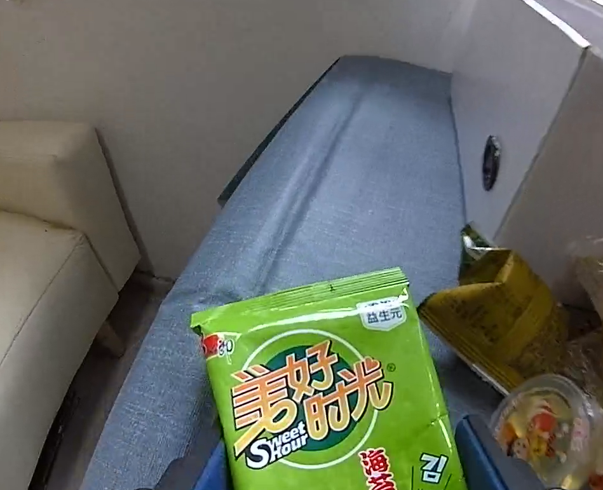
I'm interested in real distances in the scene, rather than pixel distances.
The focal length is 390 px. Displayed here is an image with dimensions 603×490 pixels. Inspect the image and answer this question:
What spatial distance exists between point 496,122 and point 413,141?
0.287ft

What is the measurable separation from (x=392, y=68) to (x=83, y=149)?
0.458 m

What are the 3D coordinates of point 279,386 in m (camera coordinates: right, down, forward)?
(-0.007, 0.040, 0.106)

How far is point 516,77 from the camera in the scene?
140 mm

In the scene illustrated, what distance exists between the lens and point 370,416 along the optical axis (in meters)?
0.101

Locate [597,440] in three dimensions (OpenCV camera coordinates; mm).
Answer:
(91, 57, 83)

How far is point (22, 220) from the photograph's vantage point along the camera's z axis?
0.602 m

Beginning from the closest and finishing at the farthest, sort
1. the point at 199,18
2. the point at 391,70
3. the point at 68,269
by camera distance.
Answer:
the point at 391,70 < the point at 199,18 < the point at 68,269

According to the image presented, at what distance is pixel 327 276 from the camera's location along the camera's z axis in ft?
0.566

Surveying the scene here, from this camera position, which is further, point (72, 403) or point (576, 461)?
point (72, 403)

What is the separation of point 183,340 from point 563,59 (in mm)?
175

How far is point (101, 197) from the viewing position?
60.7 cm

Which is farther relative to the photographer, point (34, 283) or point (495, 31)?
point (34, 283)

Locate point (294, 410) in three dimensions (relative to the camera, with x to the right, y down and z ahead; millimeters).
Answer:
(-3, 46, 102)

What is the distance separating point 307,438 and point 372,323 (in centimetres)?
4.1

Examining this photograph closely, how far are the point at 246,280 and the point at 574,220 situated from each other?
140mm

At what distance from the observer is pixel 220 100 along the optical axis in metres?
0.453

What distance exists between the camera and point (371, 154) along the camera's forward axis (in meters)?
0.235

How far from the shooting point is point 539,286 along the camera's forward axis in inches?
4.99

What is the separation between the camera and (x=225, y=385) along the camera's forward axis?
4.24 inches

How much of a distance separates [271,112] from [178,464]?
0.417 m

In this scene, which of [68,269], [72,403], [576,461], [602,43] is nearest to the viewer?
[576,461]

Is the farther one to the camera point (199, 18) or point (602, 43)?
point (199, 18)
